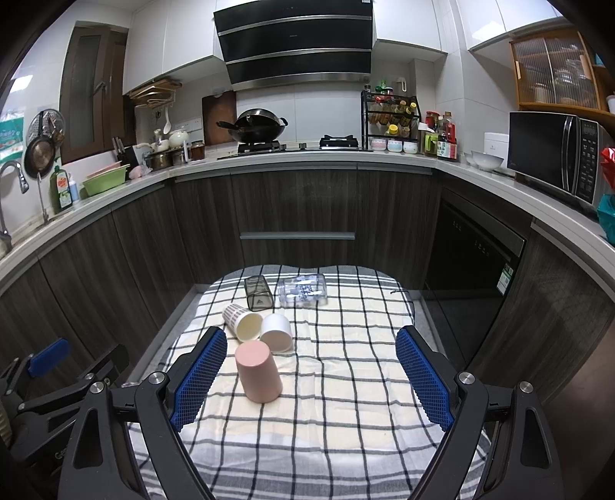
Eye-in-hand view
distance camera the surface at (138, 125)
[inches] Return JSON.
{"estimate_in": 48.5}
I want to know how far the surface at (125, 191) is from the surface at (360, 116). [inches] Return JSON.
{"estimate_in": 55.2}
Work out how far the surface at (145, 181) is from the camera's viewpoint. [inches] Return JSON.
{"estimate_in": 33.7}
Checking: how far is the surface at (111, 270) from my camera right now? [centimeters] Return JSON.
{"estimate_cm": 71.4}
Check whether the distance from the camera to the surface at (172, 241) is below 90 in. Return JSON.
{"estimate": true}
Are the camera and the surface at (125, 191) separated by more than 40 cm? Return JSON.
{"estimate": true}
